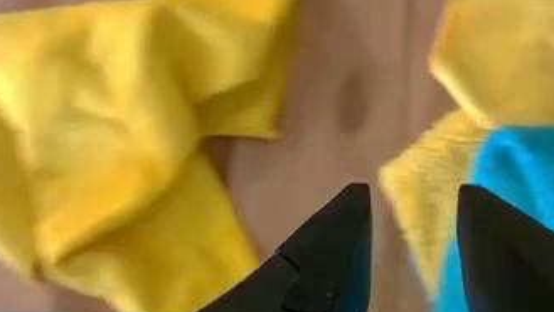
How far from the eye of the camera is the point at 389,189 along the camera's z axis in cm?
25.6

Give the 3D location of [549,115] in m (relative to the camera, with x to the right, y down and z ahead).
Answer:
(0.124, -0.018, 0.232)

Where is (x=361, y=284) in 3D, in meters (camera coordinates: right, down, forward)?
(0.013, 0.019, 0.080)

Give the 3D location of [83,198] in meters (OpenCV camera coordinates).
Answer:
(-0.100, 0.021, 0.312)

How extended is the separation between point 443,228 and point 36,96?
8.44 inches

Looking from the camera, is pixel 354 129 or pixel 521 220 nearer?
pixel 521 220

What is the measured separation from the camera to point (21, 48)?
29.8 cm

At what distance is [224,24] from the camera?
0.949 feet

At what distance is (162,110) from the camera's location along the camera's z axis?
295 millimetres

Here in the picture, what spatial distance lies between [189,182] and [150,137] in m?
0.033

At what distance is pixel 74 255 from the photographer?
29.1 cm

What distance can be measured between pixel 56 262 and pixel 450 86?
0.678 feet

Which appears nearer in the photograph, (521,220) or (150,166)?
(521,220)

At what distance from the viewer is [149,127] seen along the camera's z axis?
0.980 feet

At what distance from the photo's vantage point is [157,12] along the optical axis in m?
0.286

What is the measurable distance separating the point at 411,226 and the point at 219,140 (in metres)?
0.127

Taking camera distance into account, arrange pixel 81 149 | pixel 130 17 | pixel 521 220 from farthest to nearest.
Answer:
pixel 81 149 → pixel 130 17 → pixel 521 220

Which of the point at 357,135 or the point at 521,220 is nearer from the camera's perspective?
the point at 521,220

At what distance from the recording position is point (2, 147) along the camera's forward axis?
324mm

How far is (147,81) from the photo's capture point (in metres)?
0.290

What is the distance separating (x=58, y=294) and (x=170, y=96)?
127 mm

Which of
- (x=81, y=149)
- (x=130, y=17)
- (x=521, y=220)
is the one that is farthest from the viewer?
(x=81, y=149)

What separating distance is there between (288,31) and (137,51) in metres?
0.088
